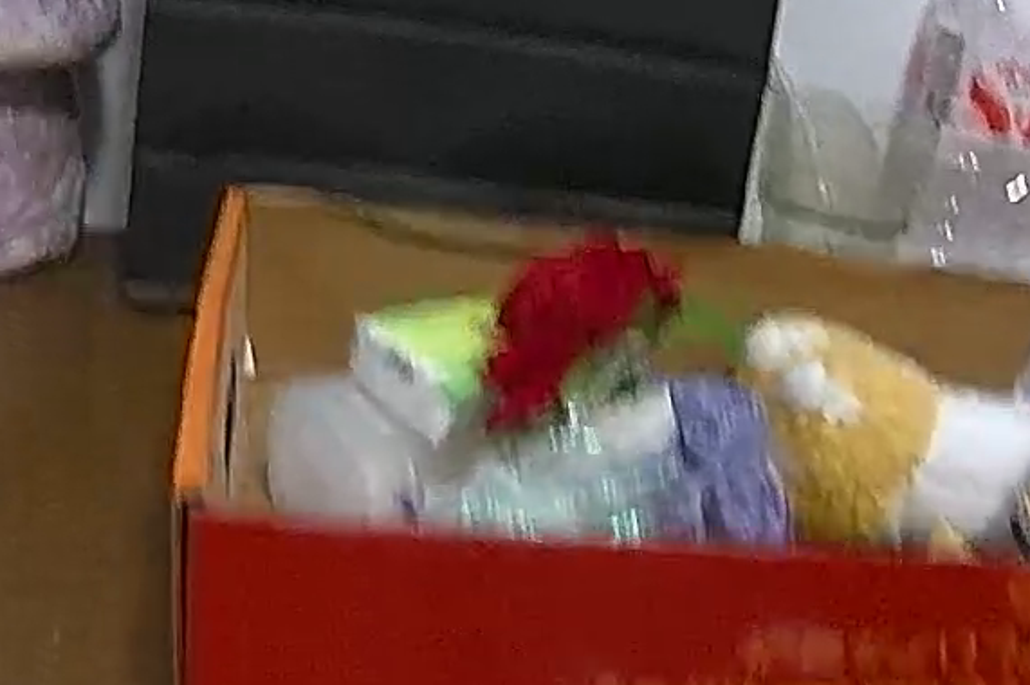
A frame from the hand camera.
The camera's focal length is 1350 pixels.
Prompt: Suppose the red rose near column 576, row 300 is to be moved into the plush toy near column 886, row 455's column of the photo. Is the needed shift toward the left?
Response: no

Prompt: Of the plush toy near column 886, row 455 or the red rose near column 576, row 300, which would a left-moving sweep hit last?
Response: the red rose

